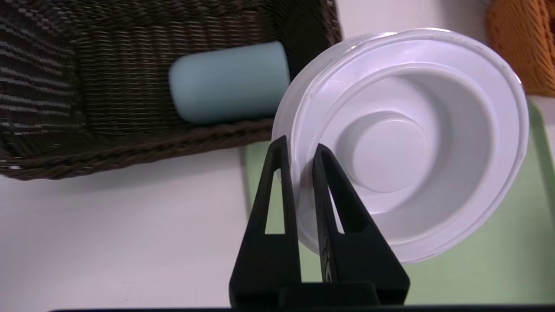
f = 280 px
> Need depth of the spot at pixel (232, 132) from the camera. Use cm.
23.1 cm
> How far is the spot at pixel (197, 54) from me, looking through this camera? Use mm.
261 mm
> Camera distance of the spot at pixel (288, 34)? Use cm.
31.3 cm
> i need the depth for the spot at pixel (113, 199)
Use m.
0.307 m
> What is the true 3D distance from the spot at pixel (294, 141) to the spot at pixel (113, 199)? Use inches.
10.0 in
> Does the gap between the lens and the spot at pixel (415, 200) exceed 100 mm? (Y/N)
Y
